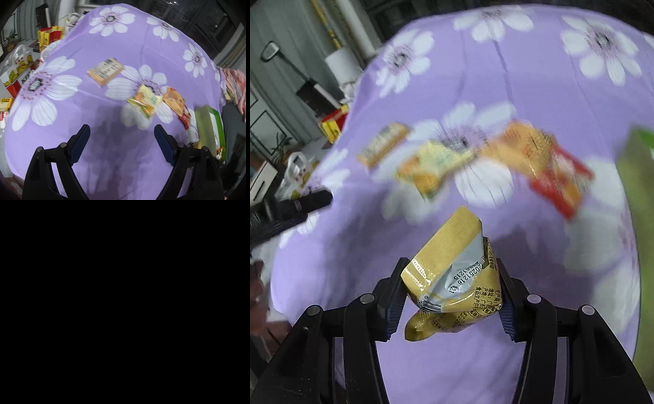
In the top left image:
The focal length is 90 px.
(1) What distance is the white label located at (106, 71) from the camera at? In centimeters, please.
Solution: 24.7 centimeters
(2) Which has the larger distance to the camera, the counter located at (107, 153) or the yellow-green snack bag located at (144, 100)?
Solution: the yellow-green snack bag
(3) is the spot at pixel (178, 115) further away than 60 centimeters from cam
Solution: no
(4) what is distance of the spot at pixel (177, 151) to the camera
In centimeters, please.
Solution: 6.5 centimeters
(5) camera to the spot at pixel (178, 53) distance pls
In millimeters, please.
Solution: 435 millimeters
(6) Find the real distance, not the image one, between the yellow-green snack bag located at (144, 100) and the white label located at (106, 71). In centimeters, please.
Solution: 12.7 centimeters
